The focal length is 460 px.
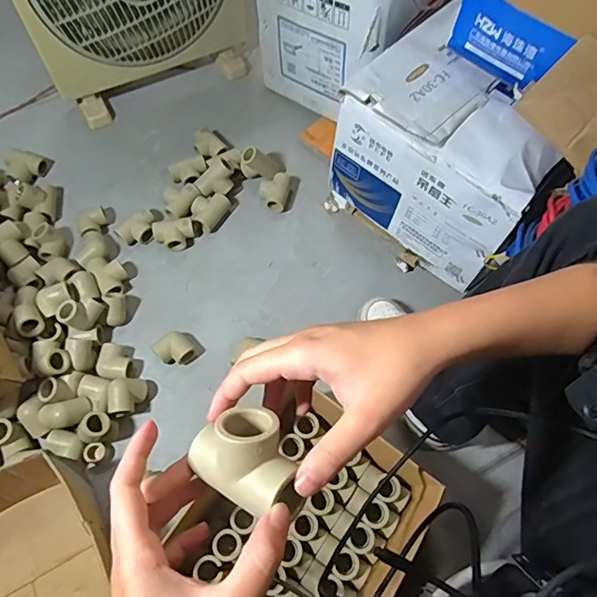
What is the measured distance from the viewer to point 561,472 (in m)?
0.342

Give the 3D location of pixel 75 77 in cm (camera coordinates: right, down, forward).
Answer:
(-38.0, -37.5, 79.2)

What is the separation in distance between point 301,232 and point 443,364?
0.601 metres

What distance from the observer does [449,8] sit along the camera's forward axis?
67.3 cm

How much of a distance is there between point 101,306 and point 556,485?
597mm

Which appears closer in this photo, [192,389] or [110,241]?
[192,389]

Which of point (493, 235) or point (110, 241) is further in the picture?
point (110, 241)

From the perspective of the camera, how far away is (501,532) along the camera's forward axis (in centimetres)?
59.7

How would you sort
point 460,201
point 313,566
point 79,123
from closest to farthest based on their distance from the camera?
point 313,566
point 460,201
point 79,123

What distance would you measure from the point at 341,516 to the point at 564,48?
24.86 inches

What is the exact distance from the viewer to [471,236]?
63.8cm

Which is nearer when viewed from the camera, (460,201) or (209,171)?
(460,201)

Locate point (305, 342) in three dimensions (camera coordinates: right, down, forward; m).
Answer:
(0.004, 0.024, 0.245)

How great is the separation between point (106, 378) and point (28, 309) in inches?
5.56

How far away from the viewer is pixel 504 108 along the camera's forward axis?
0.621m

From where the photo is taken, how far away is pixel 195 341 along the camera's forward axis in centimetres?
70.2

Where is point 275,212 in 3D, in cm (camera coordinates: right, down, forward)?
(-4.1, -15.0, 81.1)

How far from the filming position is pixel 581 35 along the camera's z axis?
20.64 inches

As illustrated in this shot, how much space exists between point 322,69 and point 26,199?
1.768 ft

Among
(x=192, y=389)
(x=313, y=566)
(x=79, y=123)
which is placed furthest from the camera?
(x=79, y=123)

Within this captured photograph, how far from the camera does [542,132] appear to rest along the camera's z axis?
1.943ft

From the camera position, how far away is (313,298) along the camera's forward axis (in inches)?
29.64

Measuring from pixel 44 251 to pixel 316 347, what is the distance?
647 mm
